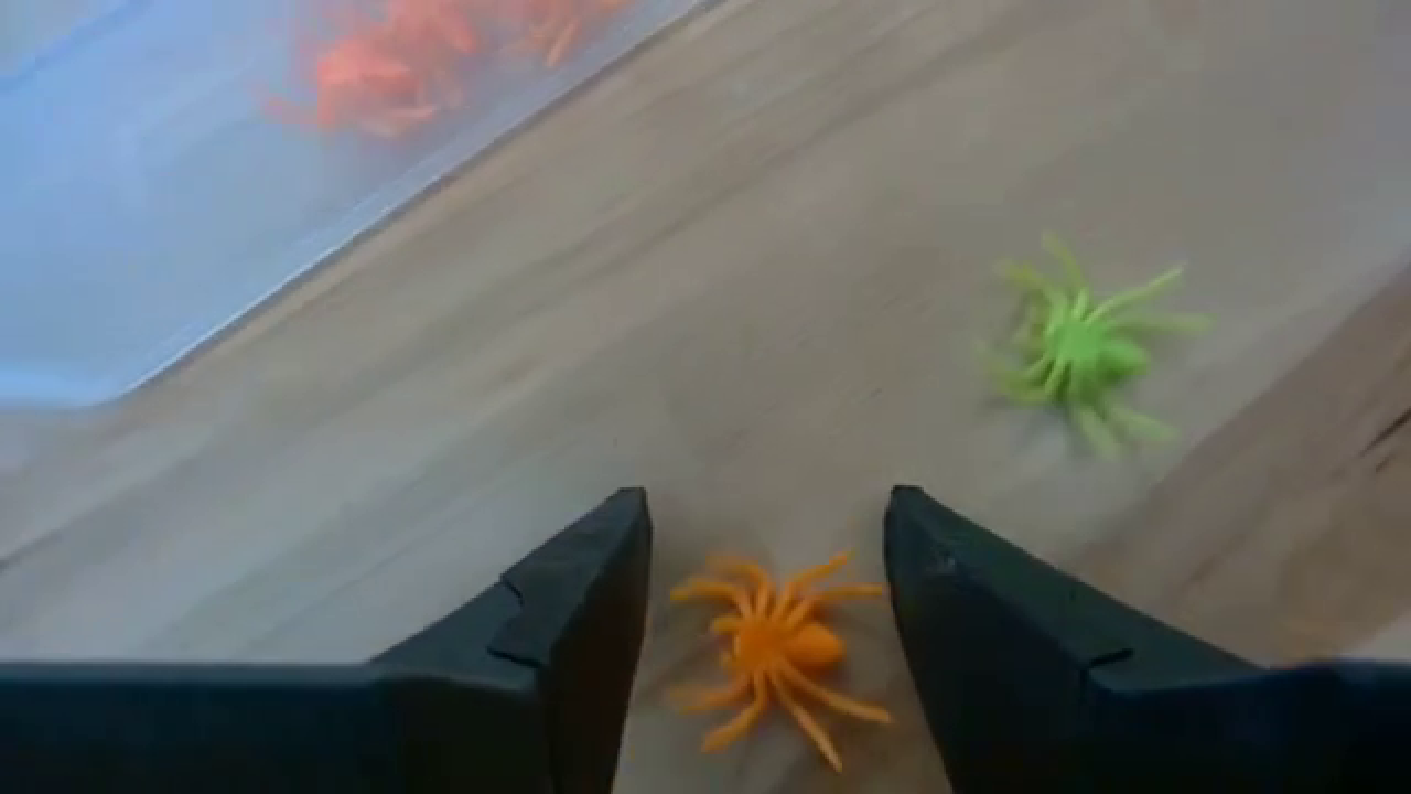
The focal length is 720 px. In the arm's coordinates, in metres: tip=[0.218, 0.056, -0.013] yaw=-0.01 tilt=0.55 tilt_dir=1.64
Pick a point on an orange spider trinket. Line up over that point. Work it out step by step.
Orange spider trinket: at (770, 649)
Spot straight below the gripper: (776, 528)
Gap right in the picture ≈ -0.002 m
Gap up in the picture ≈ -0.019 m
Picture right, in the arm's axes = (cos(yaw), sin(yaw)) = (cos(-0.01), sin(-0.01)) = (1.000, -0.010)
Picture up, in the arm's axes = (-sin(yaw), cos(yaw)) = (0.010, 1.000)
Move = gap right * picture right + gap up * picture up = -0.002 * (1.000, -0.010) + (-0.019) * (0.010, 1.000) = (-0.002, -0.019) m
Target = tip + move = (0.218, 0.056) + (-0.002, -0.019) = (0.216, 0.037) m
Length of the move = sqrt((-0.002)^2 + (-0.019)^2) = 0.019 m
Lined up before the move (within 0.02 m)? 0.019 < 0.02, so yes
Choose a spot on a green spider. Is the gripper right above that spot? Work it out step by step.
Green spider: at (1083, 349)
Spot straight below the gripper: (776, 528)
Gap right in the picture ≈ 0.049 m
Gap up in the picture ≈ 0.027 m
Picture right, in the arm's axes = (cos(yaw), sin(yaw)) = (cos(-0.01), sin(-0.01)) = (1.000, -0.010)
Picture up, in the arm's axes = (-sin(yaw), cos(yaw)) = (0.010, 1.000)
Move = gap right * picture right + gap up * picture up = 0.049 * (1.000, -0.010) + 0.027 * (0.010, 1.000) = (0.049, 0.027) m
Target = tip + move = (0.218, 0.056) + (0.049, 0.027) = (0.267, 0.083) m
Length of the move = sqrt(0.049^2 + 0.027^2) = 0.056 m
Lined up (within 0.02 m)? 0.056 >= 0.02, so no
